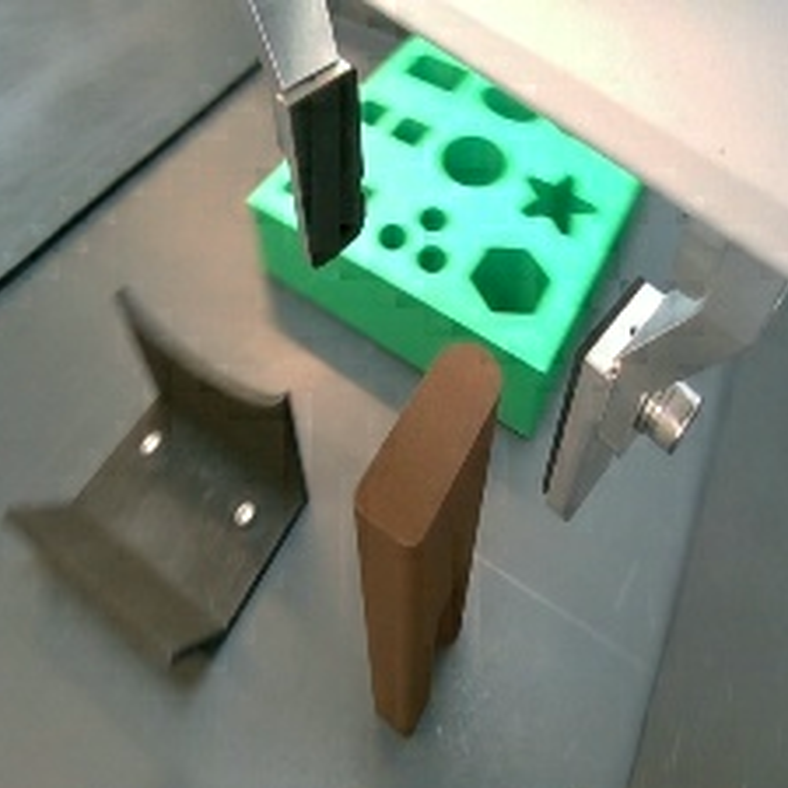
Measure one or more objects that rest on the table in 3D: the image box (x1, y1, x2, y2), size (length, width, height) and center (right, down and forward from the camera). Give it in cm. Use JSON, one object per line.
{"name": "brown wooden block", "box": [354, 343, 501, 735], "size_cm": [6.4, 2.6, 15.1], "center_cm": [1.4, 6.5, 22.4]}
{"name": "black metal bracket", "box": [11, 291, 308, 665], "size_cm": [11.9, 10.4, 6.1], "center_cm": [-12.8, 5.0, 30.1]}

